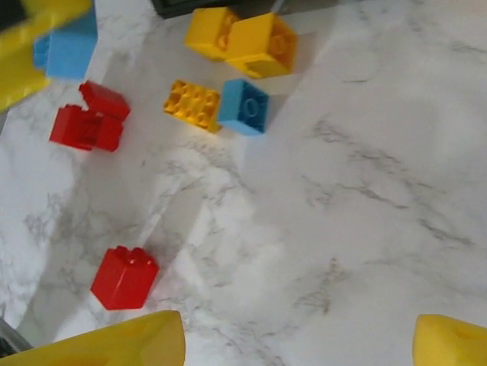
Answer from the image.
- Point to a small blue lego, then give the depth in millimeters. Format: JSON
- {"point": [245, 106], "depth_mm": 278}
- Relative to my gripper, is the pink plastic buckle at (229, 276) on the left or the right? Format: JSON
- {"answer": null}
